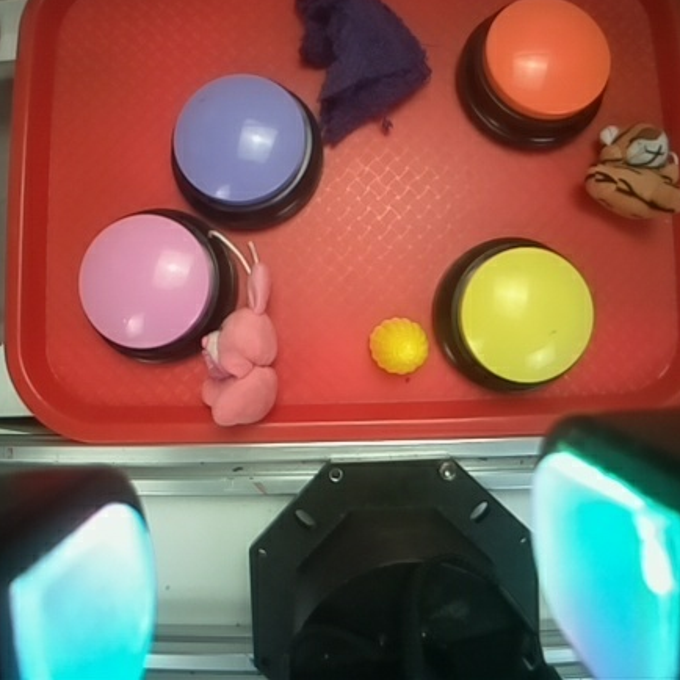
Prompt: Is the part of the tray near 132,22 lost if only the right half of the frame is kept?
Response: Yes.

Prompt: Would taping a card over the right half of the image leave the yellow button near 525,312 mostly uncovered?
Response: No.

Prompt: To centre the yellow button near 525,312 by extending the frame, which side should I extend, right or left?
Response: Right.

